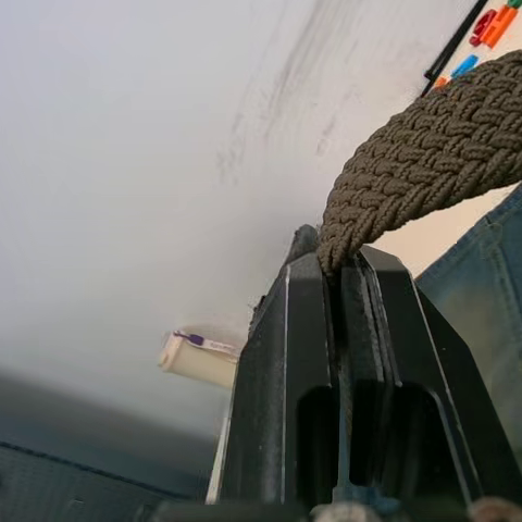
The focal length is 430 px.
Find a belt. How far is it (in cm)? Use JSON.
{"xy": [481, 121], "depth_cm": 7.1}
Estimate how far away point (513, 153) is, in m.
0.069
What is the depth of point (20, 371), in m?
0.934
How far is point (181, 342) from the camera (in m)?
0.867
